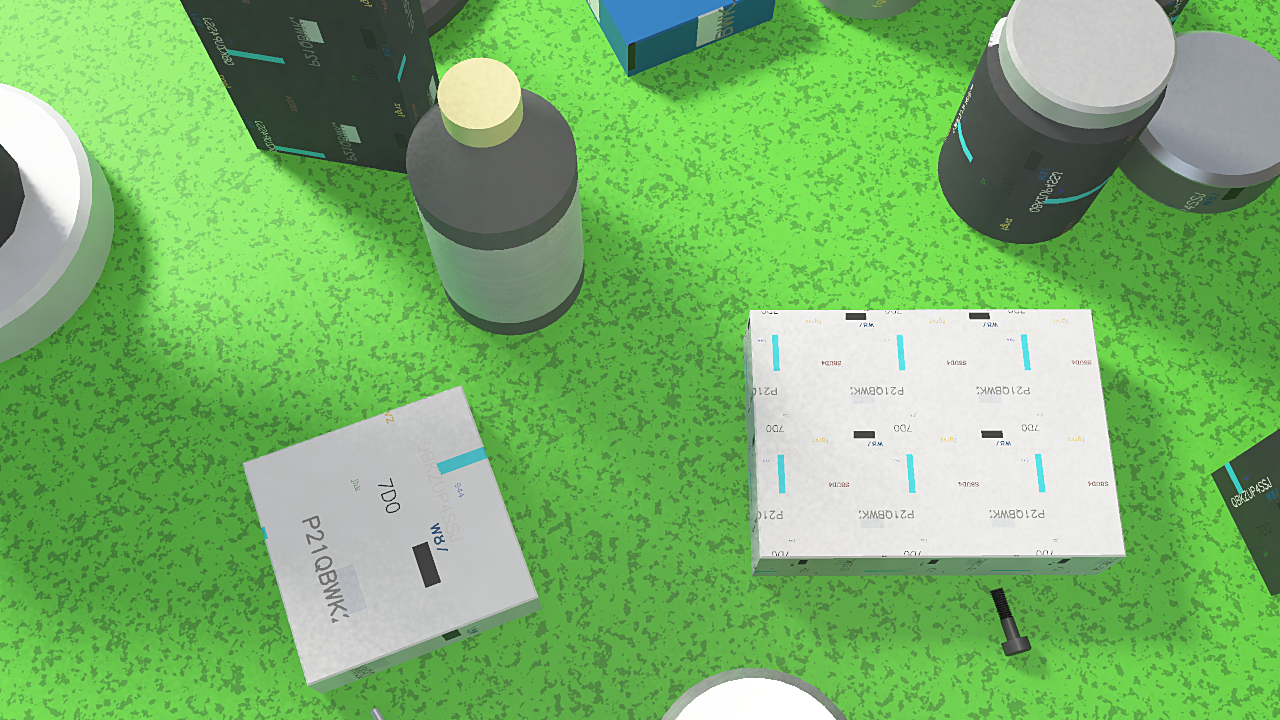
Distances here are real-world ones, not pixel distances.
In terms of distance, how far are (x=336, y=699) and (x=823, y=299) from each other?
279mm

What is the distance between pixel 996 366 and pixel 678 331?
0.467ft

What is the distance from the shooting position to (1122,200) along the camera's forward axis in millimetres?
627

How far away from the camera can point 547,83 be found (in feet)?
2.126

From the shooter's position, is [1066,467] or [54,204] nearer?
[1066,467]

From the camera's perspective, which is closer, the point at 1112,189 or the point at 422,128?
the point at 422,128

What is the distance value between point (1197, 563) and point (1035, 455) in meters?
0.093

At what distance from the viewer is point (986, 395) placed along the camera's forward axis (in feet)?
1.811

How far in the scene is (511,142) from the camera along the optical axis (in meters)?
0.484

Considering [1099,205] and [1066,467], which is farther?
[1099,205]

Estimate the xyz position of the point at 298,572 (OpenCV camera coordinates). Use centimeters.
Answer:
(-13.9, 8.7, 53.2)

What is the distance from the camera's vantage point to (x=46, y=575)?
558 mm

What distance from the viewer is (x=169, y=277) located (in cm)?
60.8

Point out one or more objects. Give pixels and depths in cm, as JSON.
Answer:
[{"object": "box", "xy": [928, 444], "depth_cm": 54.4}, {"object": "can", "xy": [1212, 128], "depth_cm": 60.2}]

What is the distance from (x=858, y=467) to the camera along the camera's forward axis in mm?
540

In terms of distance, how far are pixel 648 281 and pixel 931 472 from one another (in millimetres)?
160

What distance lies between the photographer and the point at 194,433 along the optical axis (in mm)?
581

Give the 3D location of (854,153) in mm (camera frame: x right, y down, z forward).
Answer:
(104, -101, 635)
